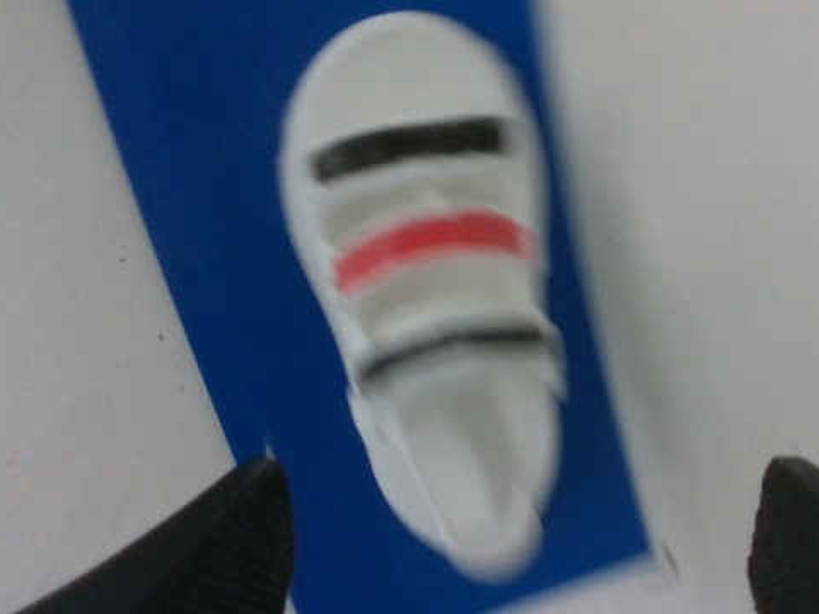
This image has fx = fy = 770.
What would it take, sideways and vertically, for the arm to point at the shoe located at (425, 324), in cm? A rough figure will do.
left: 2 cm, up: 1 cm
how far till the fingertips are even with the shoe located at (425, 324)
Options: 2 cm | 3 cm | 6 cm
6 cm
